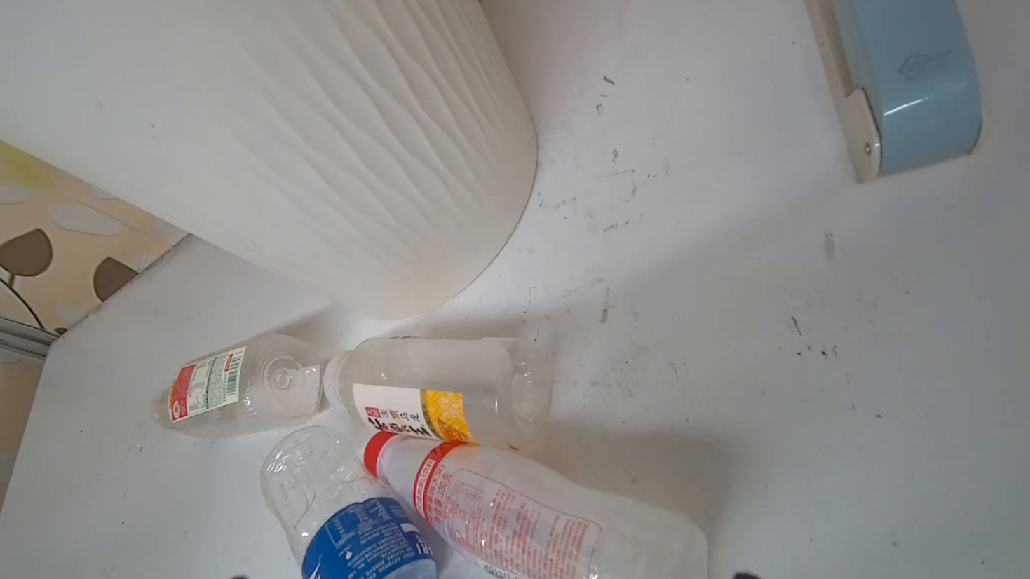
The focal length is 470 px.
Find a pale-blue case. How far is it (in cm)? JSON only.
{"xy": [895, 50], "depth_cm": 20.4}
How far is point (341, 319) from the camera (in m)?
0.409
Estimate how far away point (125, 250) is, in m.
0.673
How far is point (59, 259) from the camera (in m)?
0.663
